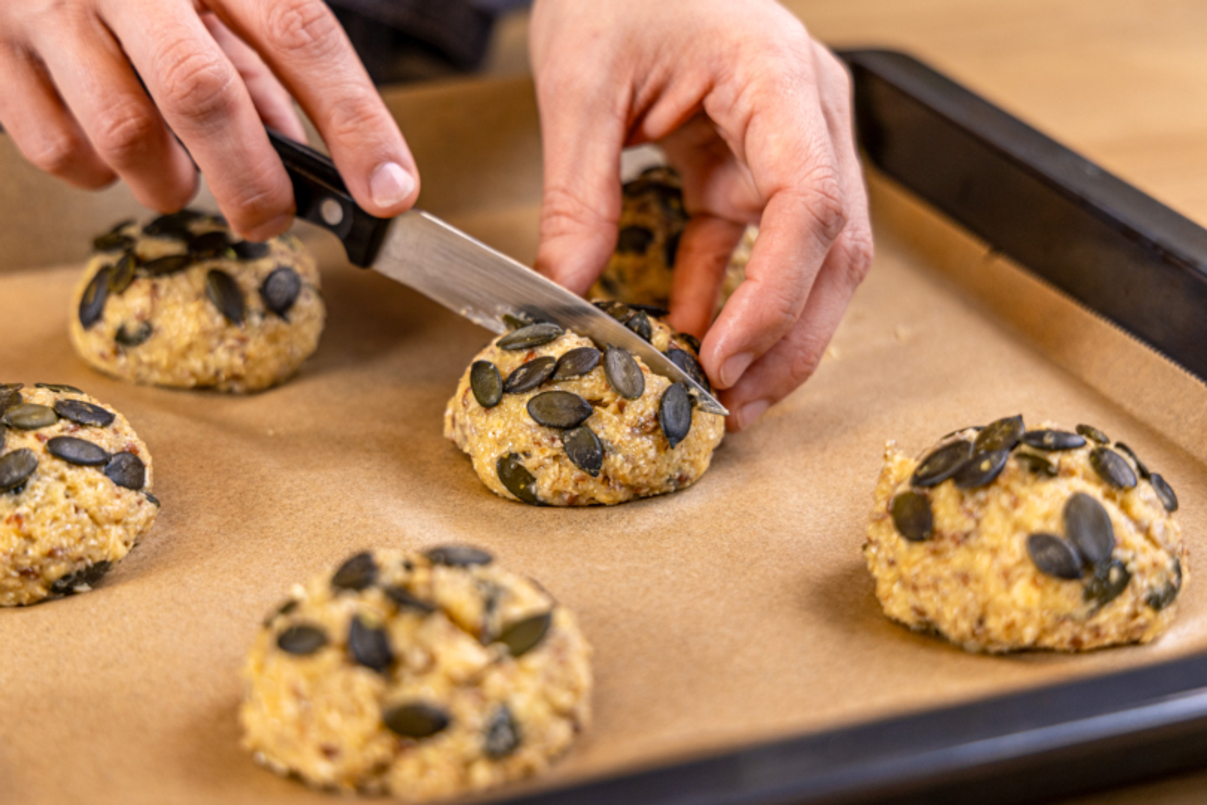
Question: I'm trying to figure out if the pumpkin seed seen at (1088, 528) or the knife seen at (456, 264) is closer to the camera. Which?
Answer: the pumpkin seed

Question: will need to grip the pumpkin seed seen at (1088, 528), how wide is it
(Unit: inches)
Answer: 0.4 inches

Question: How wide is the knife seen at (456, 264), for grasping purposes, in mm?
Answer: 17 millimetres

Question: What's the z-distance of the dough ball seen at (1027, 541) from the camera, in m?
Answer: 0.336 metres

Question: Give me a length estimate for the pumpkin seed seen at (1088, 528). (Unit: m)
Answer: 0.015 metres

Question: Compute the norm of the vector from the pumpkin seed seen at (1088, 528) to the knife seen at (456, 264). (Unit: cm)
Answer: 16.4 centimetres

